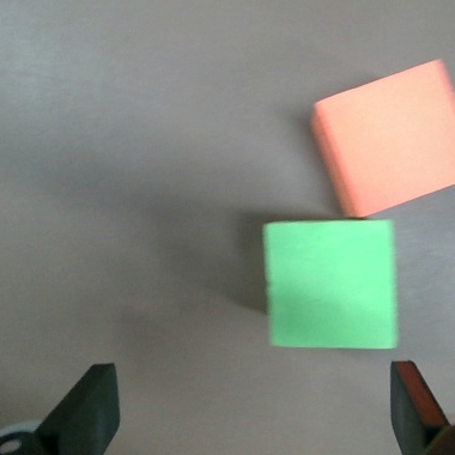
With columns numbered from the right edge, is the column shift that would bring the orange block near (393, 135) to the centre negative or positive? Return JSON. Answer: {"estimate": "positive"}
If this image were rotated 180 degrees, which side of the gripper would the orange block near (393, 135) be on, left or right? Return JSON. Answer: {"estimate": "left"}
